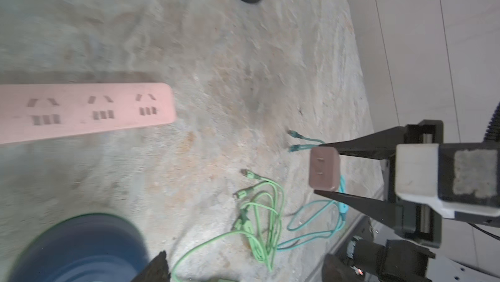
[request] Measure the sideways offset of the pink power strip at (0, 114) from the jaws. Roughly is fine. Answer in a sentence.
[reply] The horizontal offset in the image from the tool tip to the pink power strip is 19 cm to the left.
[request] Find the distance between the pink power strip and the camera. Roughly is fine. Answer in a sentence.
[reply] Along the camera's viewing axis, the pink power strip is 16 cm out.
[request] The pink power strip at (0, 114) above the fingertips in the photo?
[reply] Yes.
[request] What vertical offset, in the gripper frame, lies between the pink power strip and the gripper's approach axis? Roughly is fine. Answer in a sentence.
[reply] The gripper's vertical error to the pink power strip, expressed in its own frame, is 3 cm up.
